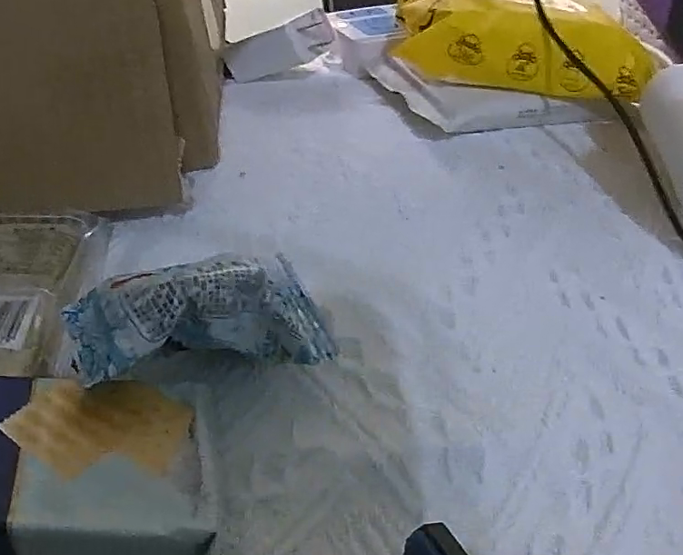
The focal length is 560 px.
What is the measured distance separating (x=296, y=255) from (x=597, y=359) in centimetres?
10.9

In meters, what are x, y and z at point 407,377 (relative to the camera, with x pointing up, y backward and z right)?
(-0.028, -0.158, 0.019)

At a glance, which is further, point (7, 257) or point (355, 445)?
point (7, 257)

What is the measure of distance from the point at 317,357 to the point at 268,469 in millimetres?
33

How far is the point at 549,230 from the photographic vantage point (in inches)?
8.18

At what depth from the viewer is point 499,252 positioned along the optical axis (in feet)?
0.65

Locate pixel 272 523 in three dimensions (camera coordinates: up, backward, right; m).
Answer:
(-0.059, -0.125, -0.015)

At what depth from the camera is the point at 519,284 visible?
0.608 ft

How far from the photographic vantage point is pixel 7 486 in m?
0.10

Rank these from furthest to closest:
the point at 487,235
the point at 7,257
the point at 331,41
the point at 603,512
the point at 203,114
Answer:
the point at 331,41, the point at 203,114, the point at 487,235, the point at 7,257, the point at 603,512

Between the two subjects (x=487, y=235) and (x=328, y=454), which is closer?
(x=328, y=454)

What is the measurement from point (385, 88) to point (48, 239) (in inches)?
8.14

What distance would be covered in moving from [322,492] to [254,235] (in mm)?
110

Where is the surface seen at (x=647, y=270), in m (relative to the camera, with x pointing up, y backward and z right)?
(0.008, -0.190, 0.117)

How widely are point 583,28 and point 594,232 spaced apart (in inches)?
4.22

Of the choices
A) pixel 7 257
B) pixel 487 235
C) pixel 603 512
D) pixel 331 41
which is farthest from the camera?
pixel 331 41

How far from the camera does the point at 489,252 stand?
0.20 meters

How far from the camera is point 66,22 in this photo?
171 mm

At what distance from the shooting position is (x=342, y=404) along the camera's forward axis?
0.15 metres

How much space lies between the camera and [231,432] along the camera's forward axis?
0.478 ft

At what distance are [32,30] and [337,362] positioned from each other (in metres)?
0.16

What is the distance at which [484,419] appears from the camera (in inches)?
5.77
